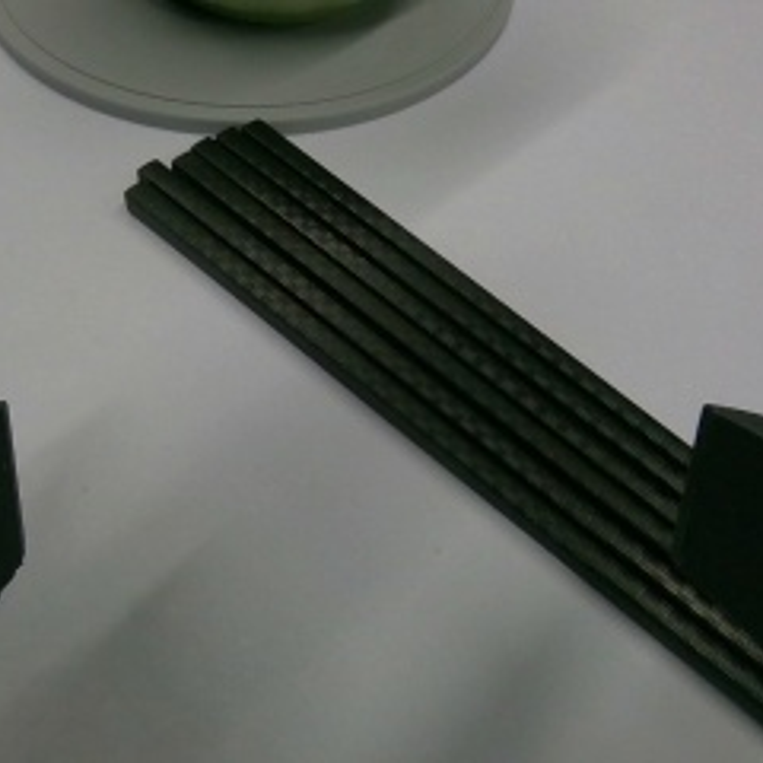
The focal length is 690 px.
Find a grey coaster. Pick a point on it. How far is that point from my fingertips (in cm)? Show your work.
Where the fingertips would meet: pixel (348, 421), depth ≈ 11.2 cm
Grey coaster: pixel (185, 71), depth ≈ 17.6 cm
Forward = object depth − fingertip depth = 17.6 − 11.2 = 6.4 cm
Right of the fingertips ≈ -3.6 cm
Down from the fingertips ≈ -8.6 cm
Total distance = √(forward² + right² + down²) = √(6.4² + (-3.6)² + (-8.6)²) = 11.3 cm
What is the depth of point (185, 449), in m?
0.13
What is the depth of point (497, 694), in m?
0.11
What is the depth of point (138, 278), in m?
0.15
